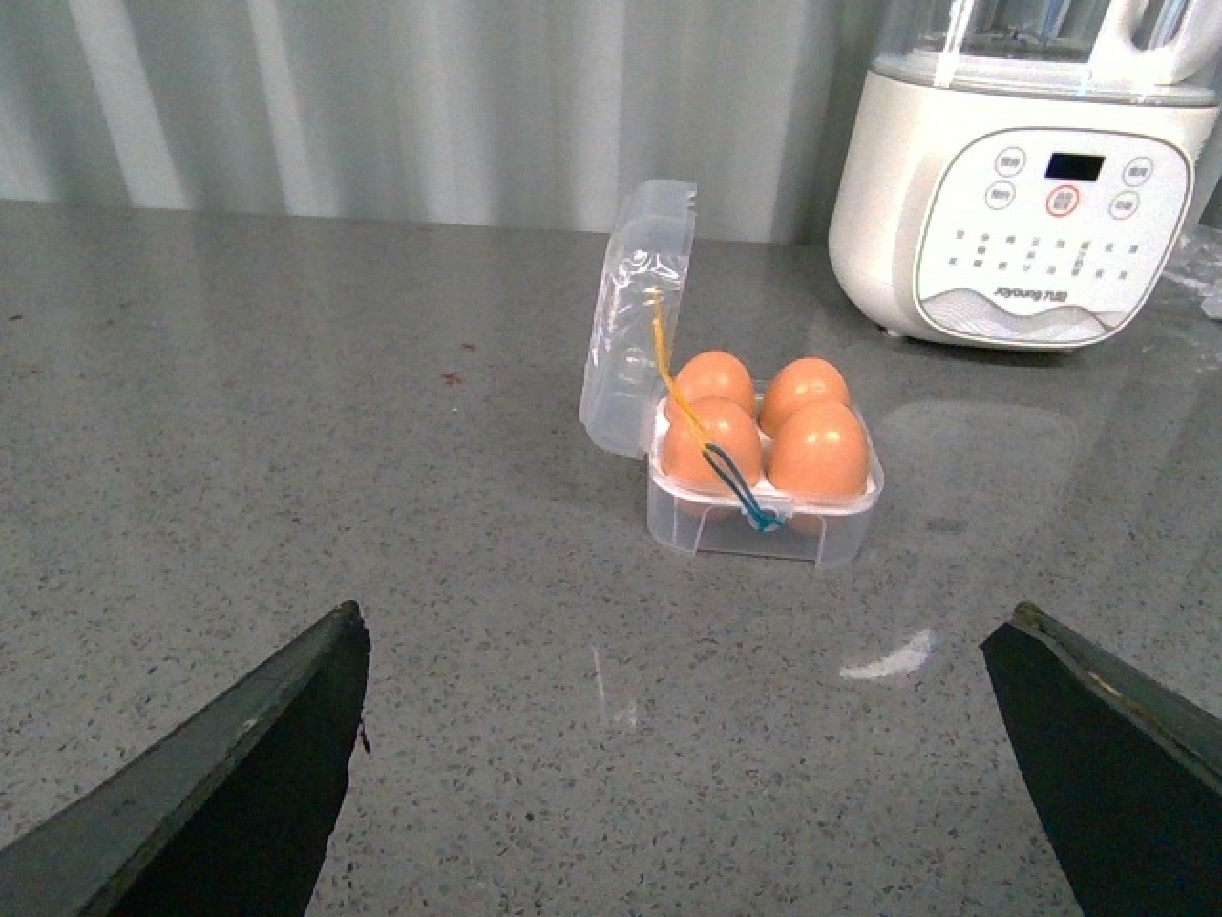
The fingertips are 13.6 centimeters off the work surface.
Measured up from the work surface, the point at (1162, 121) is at 15.8 centimeters.
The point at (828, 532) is 2.0 centimeters above the work surface.
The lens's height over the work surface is 20.8 centimeters.
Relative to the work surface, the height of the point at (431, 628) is 0.0 centimeters.
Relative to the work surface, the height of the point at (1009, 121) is 15.3 centimeters.
